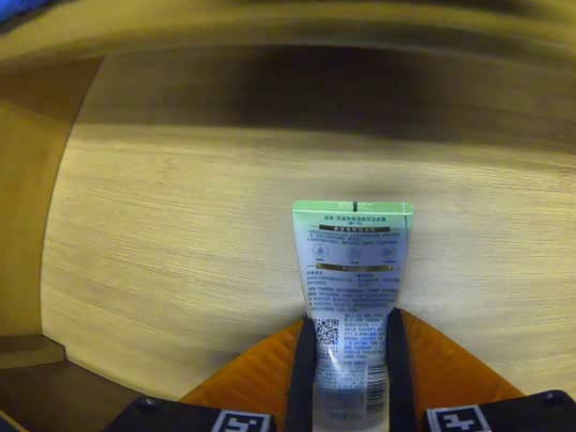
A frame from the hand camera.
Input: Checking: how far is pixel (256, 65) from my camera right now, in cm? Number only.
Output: 22
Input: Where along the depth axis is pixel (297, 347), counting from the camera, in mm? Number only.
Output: 121
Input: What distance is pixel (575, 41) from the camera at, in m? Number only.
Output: 0.07
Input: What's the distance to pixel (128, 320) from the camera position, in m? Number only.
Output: 0.21
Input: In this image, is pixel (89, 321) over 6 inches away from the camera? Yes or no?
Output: yes
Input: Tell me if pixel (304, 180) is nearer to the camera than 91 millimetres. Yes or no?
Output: no
